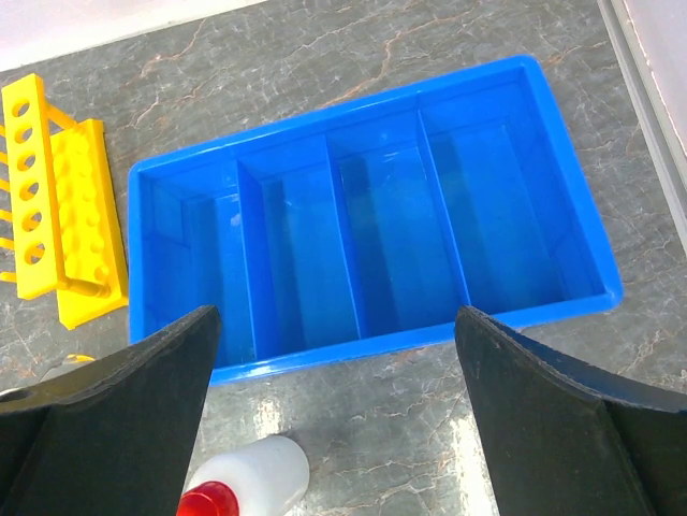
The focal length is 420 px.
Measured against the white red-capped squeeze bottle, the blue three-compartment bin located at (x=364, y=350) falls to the right in the image.
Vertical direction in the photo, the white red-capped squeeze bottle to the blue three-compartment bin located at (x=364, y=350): up.
